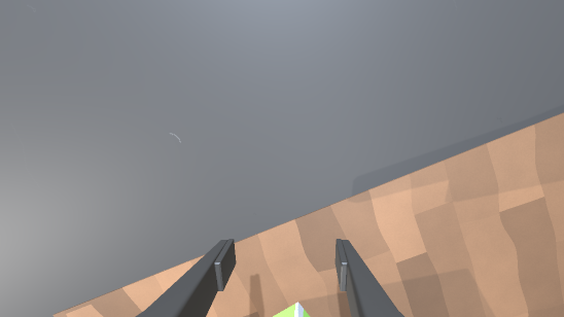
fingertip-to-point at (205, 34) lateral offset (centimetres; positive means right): -4.1
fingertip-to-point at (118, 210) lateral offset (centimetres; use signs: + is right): -10.1
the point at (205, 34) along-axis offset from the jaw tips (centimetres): 3.6
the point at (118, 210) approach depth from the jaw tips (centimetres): 3.3
